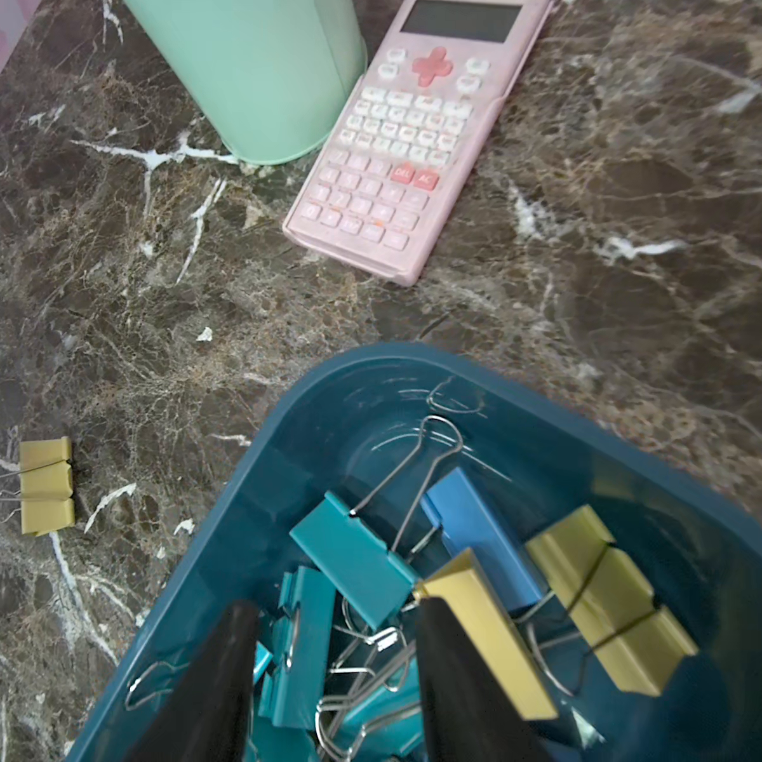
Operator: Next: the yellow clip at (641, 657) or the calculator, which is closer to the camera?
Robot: The yellow clip.
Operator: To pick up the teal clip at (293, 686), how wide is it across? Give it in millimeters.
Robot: 22mm.
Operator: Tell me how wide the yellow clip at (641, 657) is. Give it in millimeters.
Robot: 29mm.
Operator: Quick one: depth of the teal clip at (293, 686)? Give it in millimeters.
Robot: 163mm.
